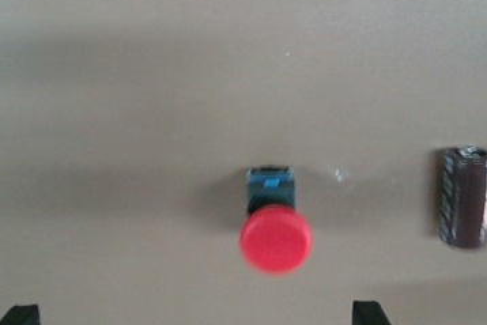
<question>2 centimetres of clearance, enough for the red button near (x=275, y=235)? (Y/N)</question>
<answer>N</answer>
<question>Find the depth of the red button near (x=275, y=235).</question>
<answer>About 27.9 centimetres</answer>
